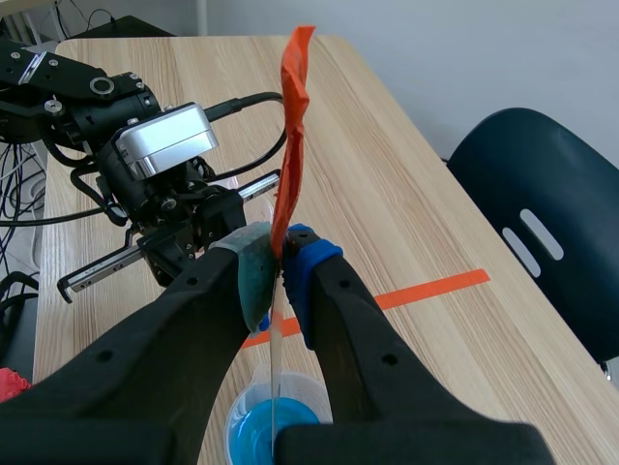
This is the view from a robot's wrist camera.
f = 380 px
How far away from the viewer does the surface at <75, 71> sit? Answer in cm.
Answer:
24.4
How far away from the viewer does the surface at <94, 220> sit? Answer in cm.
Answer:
47.2
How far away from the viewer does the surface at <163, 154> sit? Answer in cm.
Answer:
22.9
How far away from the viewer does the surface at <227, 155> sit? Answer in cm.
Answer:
57.8
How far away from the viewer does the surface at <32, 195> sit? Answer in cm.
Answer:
118.8
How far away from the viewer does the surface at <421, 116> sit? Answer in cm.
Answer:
112.5
